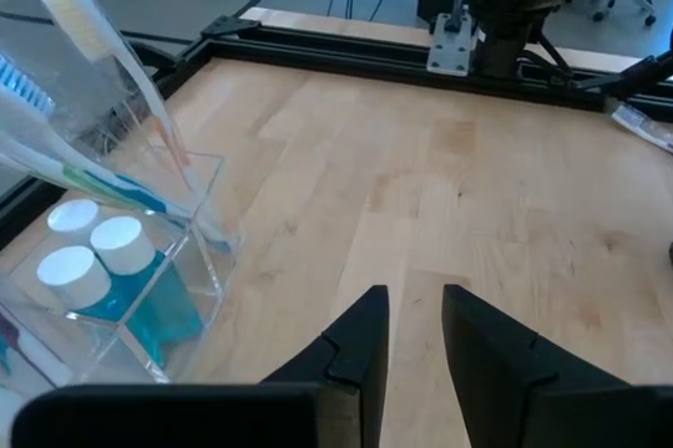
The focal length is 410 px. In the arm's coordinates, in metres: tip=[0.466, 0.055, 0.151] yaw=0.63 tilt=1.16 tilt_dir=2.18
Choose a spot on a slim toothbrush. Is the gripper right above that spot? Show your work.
Slim toothbrush: at (80, 19)
Spot straight below the gripper: below the picture
Error right in the picture ~ -0.134 m
Error up in the picture ~ 0.112 m
Picture right, in the arm's axes = (cos(yaw), sin(yaw)) = (cos(0.63), sin(0.63)) = (0.808, 0.589)
Picture up, in the arm's axes = (-sin(yaw), cos(yaw)) = (-0.589, 0.808)
Move = error right * picture right + error up * picture up = -0.134 * (0.808, 0.589) + 0.112 * (-0.589, 0.808) = (-0.174, 0.012) m
Target = tip + move = (0.466, 0.055) + (-0.174, 0.012) = (0.292, 0.067) m
Length of the move = sqrt((-0.174)**2 + 0.012**2) = 0.174 m
Lined up (within 0.02 m)? 0.174 >= 0.02, so no
